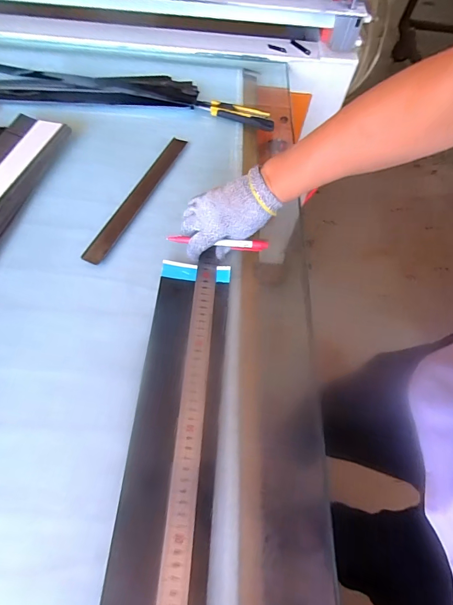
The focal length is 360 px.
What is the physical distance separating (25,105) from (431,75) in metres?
0.696

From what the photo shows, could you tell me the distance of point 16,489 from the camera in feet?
1.242

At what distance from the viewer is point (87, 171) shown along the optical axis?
23.53 inches

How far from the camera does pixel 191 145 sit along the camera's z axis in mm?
645

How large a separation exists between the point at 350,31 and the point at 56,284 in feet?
2.649

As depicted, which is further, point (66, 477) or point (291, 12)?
point (291, 12)

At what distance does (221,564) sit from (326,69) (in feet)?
3.090

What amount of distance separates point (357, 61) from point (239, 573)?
958mm

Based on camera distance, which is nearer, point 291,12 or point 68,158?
point 68,158

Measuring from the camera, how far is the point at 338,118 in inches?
14.46

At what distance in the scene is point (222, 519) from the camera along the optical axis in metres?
0.380

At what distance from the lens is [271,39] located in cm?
83.4

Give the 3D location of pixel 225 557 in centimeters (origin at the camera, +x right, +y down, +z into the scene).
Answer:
(-0.2, 24.8, 37.0)

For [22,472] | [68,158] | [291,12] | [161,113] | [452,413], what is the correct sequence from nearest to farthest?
[452,413], [22,472], [68,158], [161,113], [291,12]

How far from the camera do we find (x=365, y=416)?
644 mm

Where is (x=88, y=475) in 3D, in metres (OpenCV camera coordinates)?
(-0.149, 0.185, 0.395)

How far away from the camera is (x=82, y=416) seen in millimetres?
423

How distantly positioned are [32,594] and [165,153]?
610 mm

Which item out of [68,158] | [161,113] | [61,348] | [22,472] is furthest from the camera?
[161,113]

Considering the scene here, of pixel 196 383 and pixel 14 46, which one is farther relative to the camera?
pixel 14 46

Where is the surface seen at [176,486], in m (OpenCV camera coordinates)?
(-0.053, 0.189, 0.385)

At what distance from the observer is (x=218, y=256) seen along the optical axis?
1.703ft

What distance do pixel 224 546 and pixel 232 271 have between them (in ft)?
1.040
